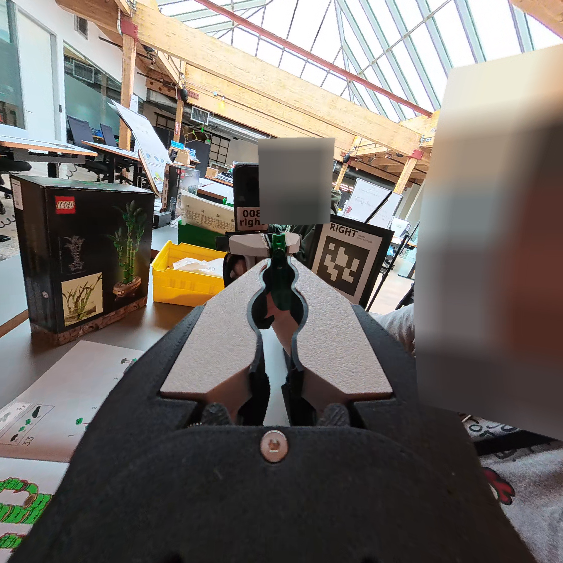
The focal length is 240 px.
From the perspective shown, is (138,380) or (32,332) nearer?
(138,380)

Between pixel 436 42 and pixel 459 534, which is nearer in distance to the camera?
pixel 459 534

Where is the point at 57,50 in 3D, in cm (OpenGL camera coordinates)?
(-447.0, 460.5, -470.4)

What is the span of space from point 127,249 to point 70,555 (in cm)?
51.4

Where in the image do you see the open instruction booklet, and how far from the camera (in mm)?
[54,405], 317 mm

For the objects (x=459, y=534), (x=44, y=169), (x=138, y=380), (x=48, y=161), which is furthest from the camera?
(x=44, y=169)

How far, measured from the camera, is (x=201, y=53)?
16.244 ft

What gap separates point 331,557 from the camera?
0.122ft

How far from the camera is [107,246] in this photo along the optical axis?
41.7cm

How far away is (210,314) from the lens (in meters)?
0.091

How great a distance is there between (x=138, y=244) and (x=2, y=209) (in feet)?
10.123

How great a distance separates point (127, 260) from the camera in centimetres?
47.1

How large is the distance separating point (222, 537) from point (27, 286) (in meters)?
0.518

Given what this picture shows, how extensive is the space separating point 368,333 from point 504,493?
36.0 cm

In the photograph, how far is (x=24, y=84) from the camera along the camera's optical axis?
4.313 m

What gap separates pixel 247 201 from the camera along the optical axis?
290 mm

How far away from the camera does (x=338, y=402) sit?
64mm

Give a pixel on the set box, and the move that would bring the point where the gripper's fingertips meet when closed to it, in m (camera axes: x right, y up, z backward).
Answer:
[82, 253], offset (-0.320, 0.031, -0.228)

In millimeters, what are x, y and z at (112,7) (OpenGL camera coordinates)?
(-3303, 5349, -4615)
